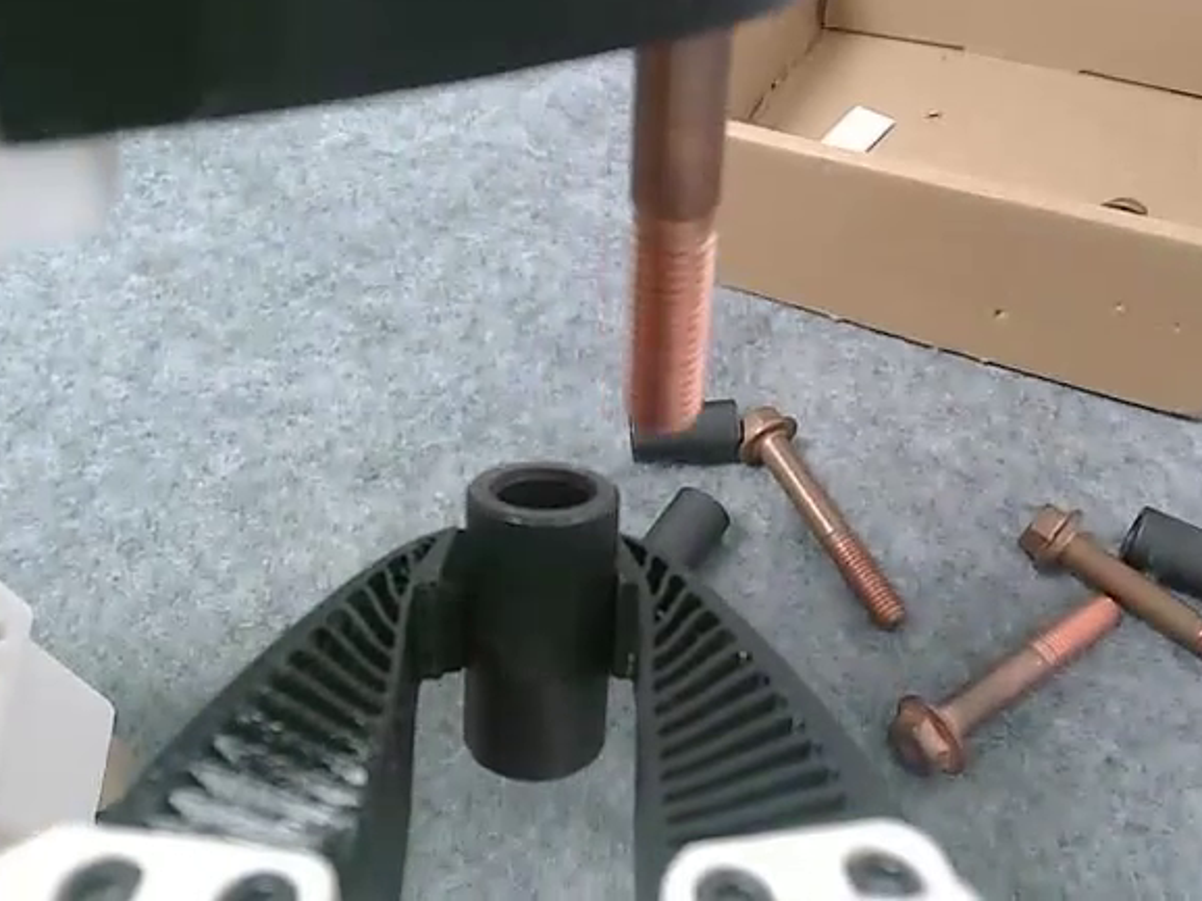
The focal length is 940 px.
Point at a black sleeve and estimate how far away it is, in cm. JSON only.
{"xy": [535, 621], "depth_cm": 11.2}
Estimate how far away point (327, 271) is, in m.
0.368
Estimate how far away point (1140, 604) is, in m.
0.254
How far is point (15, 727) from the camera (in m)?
0.182
